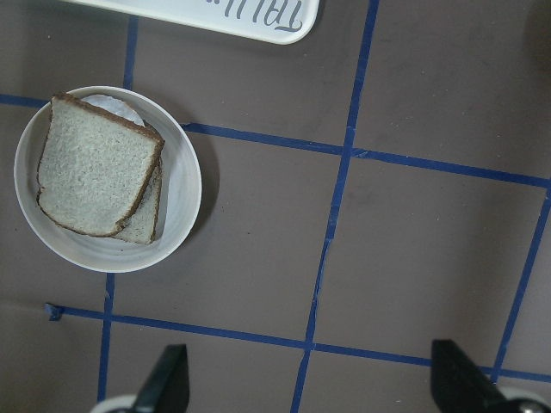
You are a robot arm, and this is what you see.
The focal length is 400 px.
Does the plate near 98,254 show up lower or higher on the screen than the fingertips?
The plate near 98,254 is higher in the image.
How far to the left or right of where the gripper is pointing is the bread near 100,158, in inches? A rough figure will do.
Probably 7 in left.
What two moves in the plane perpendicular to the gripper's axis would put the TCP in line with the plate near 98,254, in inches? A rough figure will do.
Go 8 in left and 1 in down.
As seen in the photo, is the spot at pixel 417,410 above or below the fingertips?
The spot at pixel 417,410 appears below the fingertips in the photo.
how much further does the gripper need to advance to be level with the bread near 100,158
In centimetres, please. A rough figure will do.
Roughly 25 cm.
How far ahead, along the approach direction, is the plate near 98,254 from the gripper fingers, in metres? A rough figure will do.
Approximately 0.29 m.
